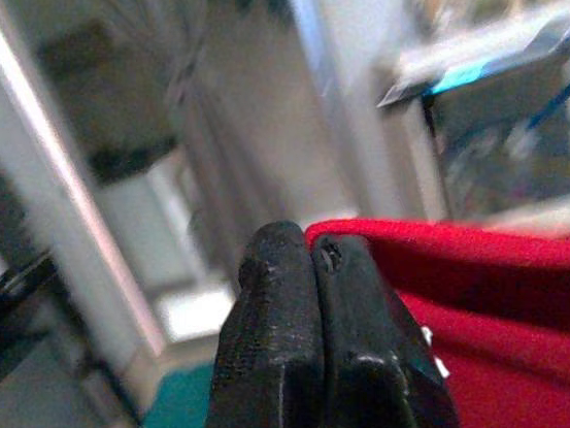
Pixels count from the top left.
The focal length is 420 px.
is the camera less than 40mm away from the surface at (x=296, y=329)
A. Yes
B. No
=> B
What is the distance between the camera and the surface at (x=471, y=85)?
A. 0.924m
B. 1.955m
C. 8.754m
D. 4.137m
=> A
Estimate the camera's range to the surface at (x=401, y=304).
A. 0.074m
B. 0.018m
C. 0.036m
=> A
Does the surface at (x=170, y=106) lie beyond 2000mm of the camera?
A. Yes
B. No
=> B
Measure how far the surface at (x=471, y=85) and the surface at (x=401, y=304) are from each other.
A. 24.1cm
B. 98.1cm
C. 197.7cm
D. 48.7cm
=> B
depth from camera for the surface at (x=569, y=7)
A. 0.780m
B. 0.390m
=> A
